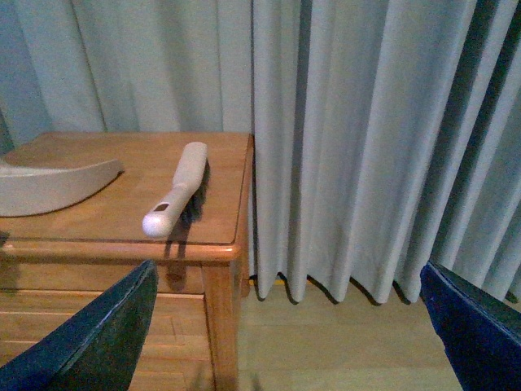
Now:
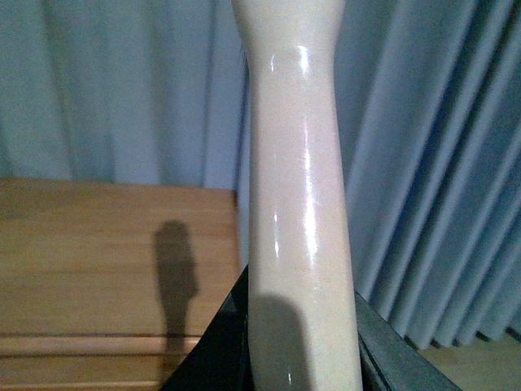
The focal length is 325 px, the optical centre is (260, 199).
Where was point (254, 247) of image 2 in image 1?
moved
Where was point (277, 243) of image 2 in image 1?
moved
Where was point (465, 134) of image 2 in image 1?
out of view
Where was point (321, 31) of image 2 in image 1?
out of view
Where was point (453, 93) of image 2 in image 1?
out of view
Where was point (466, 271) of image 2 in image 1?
out of view
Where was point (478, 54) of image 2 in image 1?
out of view
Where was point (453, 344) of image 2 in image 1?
out of view
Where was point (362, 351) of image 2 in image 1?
on the gripper
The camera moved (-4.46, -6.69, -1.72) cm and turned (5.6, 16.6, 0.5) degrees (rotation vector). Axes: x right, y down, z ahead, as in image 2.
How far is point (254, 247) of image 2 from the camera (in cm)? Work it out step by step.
In image 1: it moved, so can't triangulate
Depth by eye ≈ 7.5 cm
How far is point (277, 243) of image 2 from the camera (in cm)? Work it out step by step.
In image 1: it moved, so can't triangulate
Depth by eye ≈ 7.1 cm
